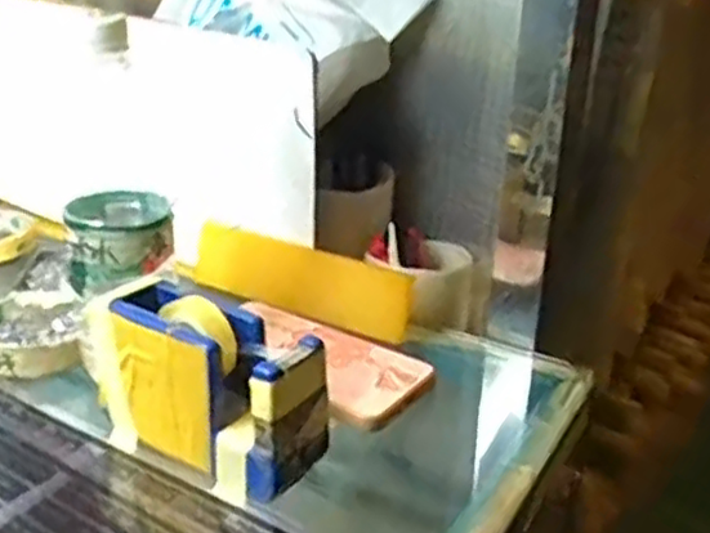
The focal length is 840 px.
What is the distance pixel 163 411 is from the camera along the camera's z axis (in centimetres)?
45.6

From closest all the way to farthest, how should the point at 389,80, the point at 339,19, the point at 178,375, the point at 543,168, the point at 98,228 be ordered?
1. the point at 178,375
2. the point at 98,228
3. the point at 543,168
4. the point at 339,19
5. the point at 389,80

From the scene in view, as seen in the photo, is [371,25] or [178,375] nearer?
[178,375]

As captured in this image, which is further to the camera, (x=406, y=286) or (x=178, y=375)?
(x=406, y=286)

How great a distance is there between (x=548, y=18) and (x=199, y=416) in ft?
1.032

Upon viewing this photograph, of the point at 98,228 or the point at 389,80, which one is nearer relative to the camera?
the point at 98,228

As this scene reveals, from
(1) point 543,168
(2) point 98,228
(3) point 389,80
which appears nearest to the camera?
(2) point 98,228

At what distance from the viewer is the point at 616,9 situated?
567 millimetres

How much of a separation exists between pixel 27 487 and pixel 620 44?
18.82 inches

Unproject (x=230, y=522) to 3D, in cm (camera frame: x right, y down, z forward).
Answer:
(-6.2, 12.7, 42.2)

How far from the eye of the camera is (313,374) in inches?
17.15

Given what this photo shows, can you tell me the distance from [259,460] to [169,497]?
55mm

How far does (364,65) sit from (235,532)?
0.391 m

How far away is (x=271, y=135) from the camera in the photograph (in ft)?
2.062

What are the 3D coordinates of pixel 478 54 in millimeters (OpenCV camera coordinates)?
(93, -159, 630)

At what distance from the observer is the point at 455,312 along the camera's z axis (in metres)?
0.660

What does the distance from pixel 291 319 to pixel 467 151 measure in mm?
195

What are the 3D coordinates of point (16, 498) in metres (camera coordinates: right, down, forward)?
(-0.175, 0.120, 0.436)

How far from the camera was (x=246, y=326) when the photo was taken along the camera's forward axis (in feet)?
1.480

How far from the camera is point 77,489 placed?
442 mm

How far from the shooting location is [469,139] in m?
0.660

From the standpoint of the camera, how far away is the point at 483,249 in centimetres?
68.0

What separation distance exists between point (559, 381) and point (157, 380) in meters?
0.269
